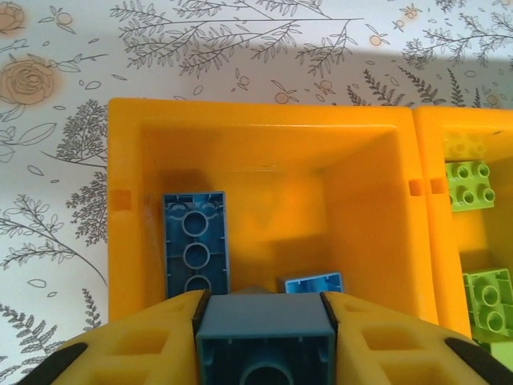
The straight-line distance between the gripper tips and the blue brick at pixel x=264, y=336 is 2.5 cm.
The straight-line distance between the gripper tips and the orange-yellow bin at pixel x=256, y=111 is 6.8 cm.
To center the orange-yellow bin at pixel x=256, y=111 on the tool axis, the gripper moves 0.3 cm to the left and 4.8 cm up.
